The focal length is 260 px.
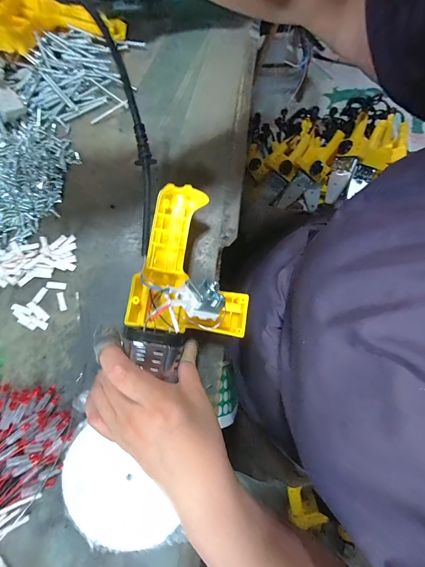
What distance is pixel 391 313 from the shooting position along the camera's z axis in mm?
183

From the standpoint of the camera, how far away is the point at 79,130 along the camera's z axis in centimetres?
32.0

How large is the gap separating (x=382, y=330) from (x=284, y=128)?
1.402m

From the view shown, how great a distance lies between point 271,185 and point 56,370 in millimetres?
1027

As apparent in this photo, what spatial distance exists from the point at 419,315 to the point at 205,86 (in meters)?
0.353

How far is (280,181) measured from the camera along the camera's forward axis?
1.068m

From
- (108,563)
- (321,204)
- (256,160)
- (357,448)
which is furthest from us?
(321,204)

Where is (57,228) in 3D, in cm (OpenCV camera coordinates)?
(-18.4, -6.4, 28.6)

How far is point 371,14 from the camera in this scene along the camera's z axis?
0.208 m

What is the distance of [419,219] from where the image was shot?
7.22 inches

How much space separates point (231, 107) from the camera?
35.5cm

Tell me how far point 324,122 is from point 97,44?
1348 millimetres

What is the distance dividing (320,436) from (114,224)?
11.55 inches

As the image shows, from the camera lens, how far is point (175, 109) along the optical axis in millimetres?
341

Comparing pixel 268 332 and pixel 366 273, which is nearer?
pixel 366 273

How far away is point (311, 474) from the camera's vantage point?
0.230 meters

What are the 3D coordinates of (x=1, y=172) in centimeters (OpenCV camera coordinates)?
(-25.8, -13.5, 28.9)

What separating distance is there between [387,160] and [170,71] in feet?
3.195

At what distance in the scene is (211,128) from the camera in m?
0.344

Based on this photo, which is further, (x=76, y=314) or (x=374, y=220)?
(x=76, y=314)

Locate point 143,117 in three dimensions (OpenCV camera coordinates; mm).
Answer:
(-93, -213, 334)

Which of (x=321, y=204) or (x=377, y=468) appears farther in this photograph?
(x=321, y=204)

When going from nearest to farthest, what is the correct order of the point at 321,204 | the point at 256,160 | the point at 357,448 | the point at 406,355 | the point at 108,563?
the point at 406,355 → the point at 357,448 → the point at 108,563 → the point at 256,160 → the point at 321,204
